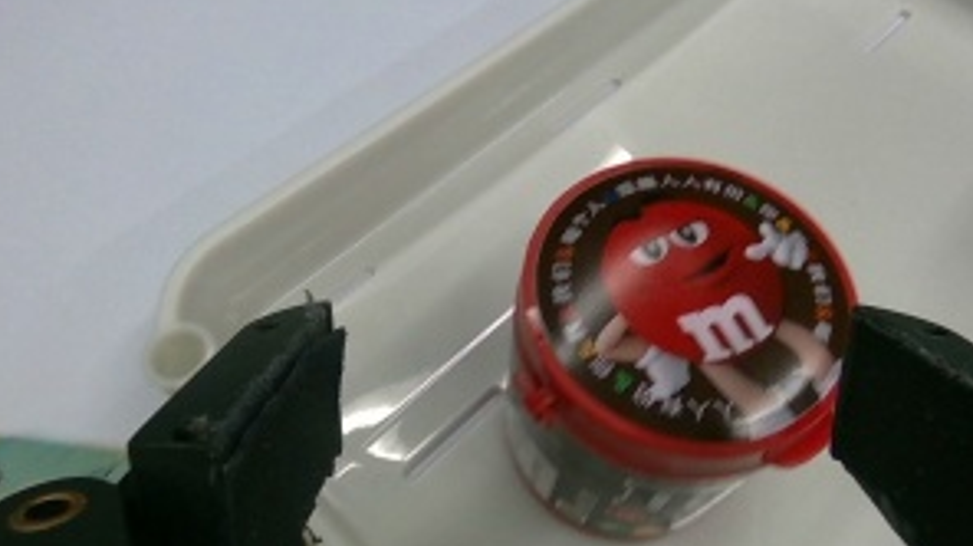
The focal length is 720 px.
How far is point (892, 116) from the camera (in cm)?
26.1
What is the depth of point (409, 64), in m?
0.264
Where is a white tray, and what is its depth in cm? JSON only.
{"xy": [945, 70], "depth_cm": 27.3}
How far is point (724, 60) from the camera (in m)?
0.271
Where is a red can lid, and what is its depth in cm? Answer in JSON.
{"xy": [688, 291], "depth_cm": 13.1}
